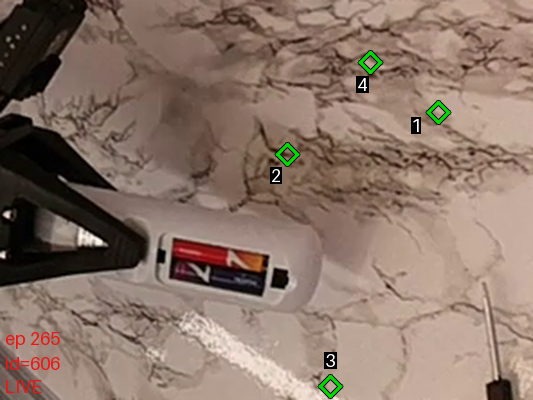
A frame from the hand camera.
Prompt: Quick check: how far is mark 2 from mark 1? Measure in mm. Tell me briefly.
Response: Just about 94 mm.

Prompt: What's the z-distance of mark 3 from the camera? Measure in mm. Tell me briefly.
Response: It's roughly 337 mm from the lens.

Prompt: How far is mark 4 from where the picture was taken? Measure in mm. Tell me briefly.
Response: Somewhere near 342 mm.

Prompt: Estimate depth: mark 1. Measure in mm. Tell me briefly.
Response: Roughly 318 mm.

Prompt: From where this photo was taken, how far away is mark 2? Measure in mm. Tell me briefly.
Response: Approximately 365 mm.

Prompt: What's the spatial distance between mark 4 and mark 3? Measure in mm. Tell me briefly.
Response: That's roughly 181 mm.

